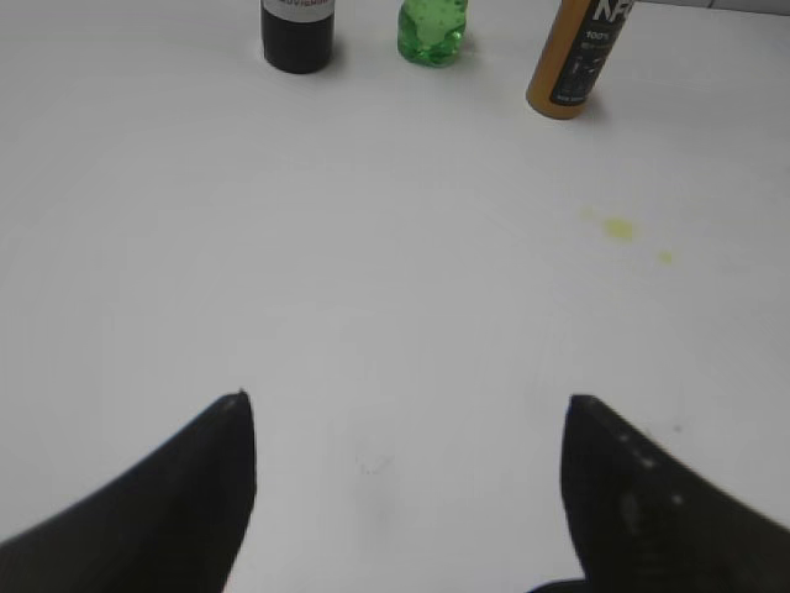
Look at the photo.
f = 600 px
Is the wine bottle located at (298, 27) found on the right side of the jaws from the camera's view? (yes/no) No.
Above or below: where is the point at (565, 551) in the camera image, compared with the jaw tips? Below.
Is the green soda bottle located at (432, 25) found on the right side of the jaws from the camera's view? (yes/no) Yes.
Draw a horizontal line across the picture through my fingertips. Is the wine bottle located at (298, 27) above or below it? Above.
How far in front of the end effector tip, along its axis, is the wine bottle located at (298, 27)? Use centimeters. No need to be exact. 41cm.
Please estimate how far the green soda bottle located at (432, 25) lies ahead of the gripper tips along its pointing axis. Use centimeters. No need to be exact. 44cm.
